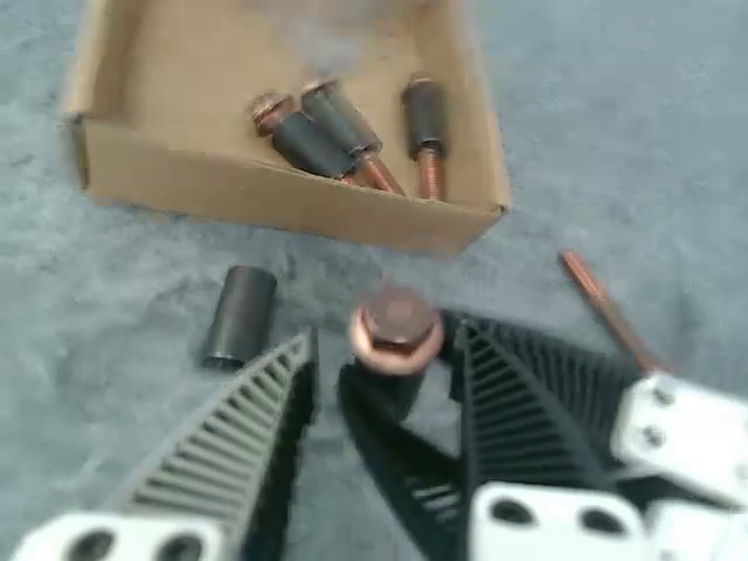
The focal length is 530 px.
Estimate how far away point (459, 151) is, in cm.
20.0
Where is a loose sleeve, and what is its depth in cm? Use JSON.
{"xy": [240, 317], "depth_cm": 15.2}
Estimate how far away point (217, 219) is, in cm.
16.9
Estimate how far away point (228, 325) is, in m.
0.15
